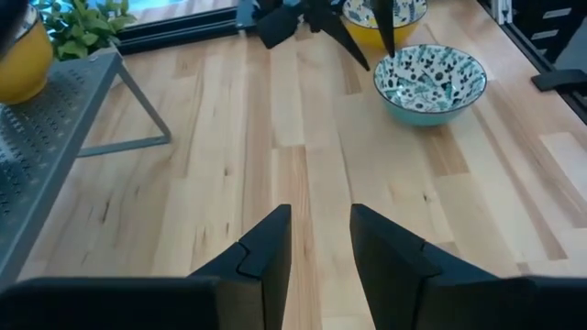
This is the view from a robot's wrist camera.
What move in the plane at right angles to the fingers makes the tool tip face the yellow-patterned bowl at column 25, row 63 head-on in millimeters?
244 mm to the left and 53 mm up

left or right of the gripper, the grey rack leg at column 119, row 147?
left

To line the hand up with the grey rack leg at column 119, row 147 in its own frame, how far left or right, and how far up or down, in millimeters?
266 mm to the left and 62 mm down

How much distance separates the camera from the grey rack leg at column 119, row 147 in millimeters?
428 mm

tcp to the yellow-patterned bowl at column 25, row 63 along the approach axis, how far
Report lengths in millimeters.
172 mm

